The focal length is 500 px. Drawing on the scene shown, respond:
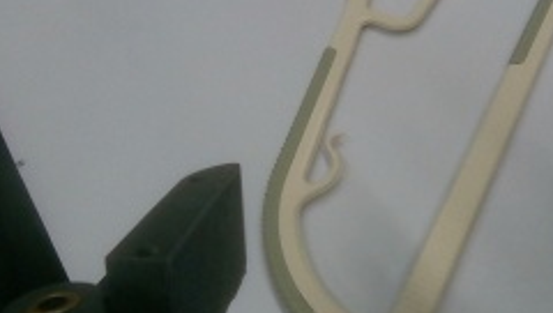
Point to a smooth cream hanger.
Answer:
(478, 171)

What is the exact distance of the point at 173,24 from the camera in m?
0.25

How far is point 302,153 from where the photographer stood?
0.19 m

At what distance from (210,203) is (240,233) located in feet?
0.07

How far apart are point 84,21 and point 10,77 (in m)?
0.04

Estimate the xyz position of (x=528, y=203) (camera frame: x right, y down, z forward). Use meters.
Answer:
(0.089, 0.017, 0.166)

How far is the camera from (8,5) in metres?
0.27

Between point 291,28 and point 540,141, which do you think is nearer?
point 540,141

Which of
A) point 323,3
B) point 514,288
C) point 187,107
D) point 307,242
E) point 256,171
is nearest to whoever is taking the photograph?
point 514,288

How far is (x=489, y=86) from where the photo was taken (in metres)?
0.20

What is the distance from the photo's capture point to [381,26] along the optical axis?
0.22 meters

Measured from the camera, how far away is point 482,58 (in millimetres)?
204

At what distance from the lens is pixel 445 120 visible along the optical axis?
0.624 ft

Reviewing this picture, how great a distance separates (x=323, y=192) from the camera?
7.16 inches

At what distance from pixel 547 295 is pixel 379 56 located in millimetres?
118

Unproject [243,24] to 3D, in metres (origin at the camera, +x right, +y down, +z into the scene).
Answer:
(-0.014, -0.062, 0.239)

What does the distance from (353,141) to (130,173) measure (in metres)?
0.09

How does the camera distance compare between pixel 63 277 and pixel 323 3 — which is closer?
pixel 63 277
